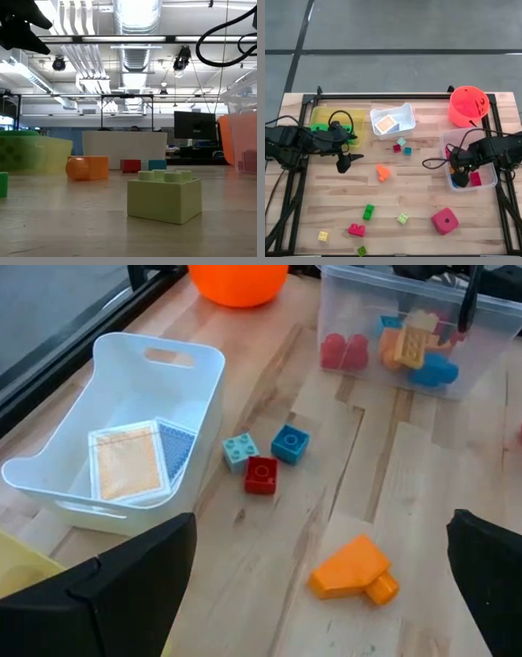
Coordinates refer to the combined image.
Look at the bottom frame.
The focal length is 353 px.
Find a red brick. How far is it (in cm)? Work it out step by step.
Position in the image: (261, 474)
Edge pixels: (259, 495), (262, 456)
Span in the image = √((262 − 259)² + (495 − 456)²) = 39 px
True span ≈ 3.9 cm
Depth = focal length × true span / span in the image = 353 × 3.9 / 39 = 35.3 cm
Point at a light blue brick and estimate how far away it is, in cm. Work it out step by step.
Position in the image: (239, 451)
Edge pixels: (225, 458), (256, 448)
Span in the image = √((256 − 225)² + (458 − 448)²) = 33 px
True span ≈ 3.4 cm
Depth = focal length × true span / span in the image = 353 × 3.4 / 33 = 36.4 cm
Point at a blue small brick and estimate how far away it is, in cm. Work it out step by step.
Position in the image: (290, 443)
Edge pixels: (281, 460), (297, 429)
Span in the image = √((297 − 281)² + (460 − 429)²) = 35 px
True span ≈ 4.0 cm
Depth = focal length × true span / span in the image = 353 × 4.0 / 35 = 40.3 cm
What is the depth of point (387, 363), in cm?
45.0
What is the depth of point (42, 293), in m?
2.098
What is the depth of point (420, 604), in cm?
31.7
